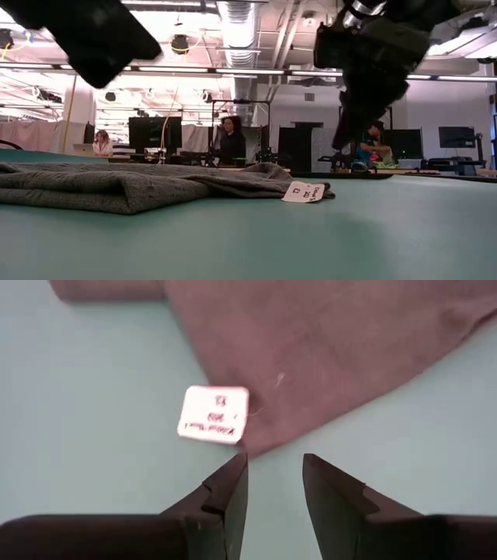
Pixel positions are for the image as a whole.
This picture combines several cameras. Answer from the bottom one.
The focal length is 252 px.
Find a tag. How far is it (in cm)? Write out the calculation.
Position in the image: (214, 414)
Opposite edges: (210, 441), (217, 386)
Size in the image = sqrt((217 - 210)^2 + (441 - 386)^2) = 55 px
True size ≈ 3.9 cm
Depth = focal length * true size / size in the image = 252 * 3.9 / 55 = 17.9 cm
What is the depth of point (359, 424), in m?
0.171
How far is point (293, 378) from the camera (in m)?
0.177
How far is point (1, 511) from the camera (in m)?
0.194
